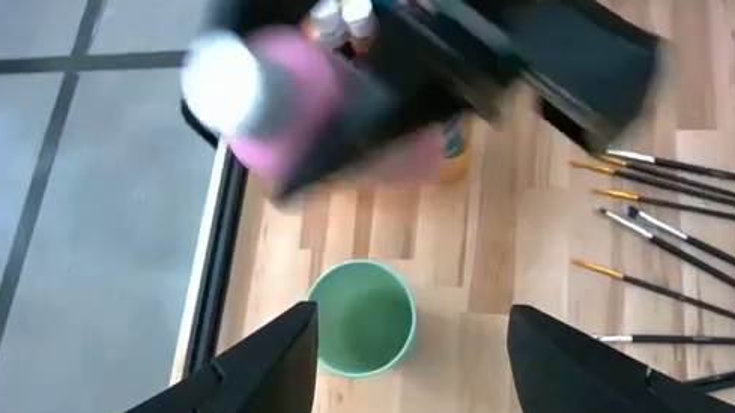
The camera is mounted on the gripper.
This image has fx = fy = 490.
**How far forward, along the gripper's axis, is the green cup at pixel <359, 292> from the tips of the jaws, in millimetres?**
About 263 millimetres.

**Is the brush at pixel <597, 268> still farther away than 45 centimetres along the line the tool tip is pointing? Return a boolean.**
False

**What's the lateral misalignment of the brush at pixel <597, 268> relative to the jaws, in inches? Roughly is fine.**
7 inches to the right.

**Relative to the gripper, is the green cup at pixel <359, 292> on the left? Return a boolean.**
True

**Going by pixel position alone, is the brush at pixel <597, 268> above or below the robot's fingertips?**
Above.

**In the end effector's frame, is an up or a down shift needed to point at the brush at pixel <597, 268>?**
Down.

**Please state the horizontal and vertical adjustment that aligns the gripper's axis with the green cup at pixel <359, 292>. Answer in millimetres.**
21 millimetres to the left, 111 millimetres down.

